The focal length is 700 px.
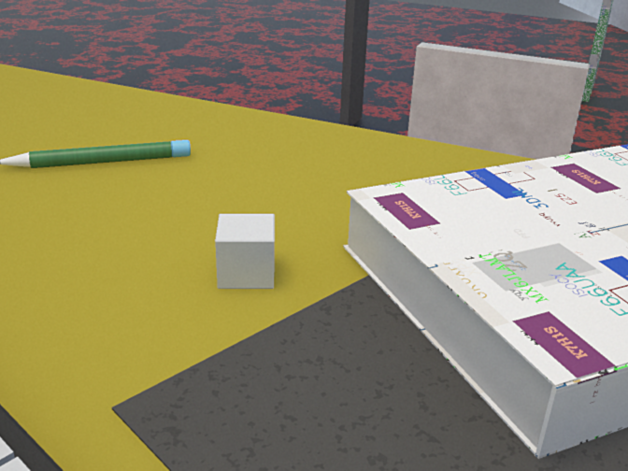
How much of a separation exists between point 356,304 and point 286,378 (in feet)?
0.214

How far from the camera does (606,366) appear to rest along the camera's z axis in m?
0.254

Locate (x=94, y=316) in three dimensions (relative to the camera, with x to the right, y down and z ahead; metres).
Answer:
(-0.105, 0.039, 0.333)

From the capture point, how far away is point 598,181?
1.306 ft

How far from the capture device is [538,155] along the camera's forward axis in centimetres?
209.4

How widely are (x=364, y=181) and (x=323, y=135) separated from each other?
89mm

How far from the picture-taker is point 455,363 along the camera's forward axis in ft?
1.004

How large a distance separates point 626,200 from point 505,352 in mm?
155

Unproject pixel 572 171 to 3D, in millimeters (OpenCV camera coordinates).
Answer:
(152, -38, 410)

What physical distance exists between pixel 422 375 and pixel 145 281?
0.152 metres

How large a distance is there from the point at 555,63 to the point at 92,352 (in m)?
1.905

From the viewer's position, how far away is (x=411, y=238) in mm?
333

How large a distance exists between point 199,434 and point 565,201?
229 mm

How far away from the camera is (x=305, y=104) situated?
9.097ft

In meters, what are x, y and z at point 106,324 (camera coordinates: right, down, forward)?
(-0.098, 0.042, 0.327)

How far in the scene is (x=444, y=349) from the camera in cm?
31.5

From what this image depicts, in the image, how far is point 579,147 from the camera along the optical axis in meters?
2.448

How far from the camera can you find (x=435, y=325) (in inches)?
12.55
